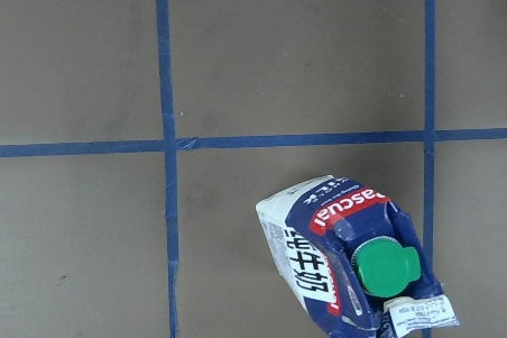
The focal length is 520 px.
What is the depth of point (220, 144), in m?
0.457
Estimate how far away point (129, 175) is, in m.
0.448
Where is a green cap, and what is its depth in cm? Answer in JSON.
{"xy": [387, 266], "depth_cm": 28.9}
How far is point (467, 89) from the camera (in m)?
0.485
